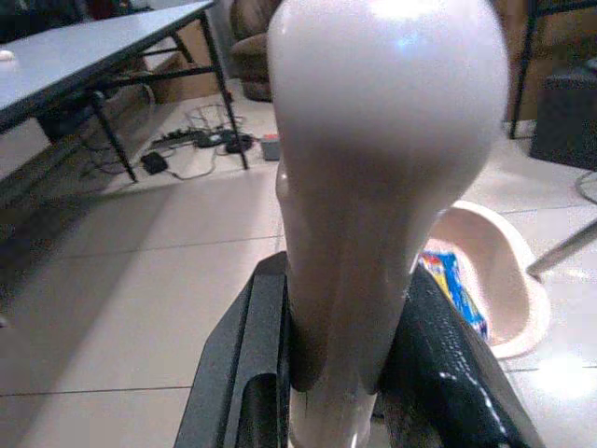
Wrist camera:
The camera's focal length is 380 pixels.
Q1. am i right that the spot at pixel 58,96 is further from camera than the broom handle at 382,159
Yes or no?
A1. Yes

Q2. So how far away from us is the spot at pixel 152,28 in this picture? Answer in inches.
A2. Approx. 39.3 inches

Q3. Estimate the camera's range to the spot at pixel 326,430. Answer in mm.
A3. Approx. 90 millimeters

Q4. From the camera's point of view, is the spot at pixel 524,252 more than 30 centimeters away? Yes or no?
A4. Yes

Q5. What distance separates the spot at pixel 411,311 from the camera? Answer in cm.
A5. Approx. 7.3 centimeters

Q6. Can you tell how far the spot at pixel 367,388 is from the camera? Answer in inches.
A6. Approx. 3.1 inches

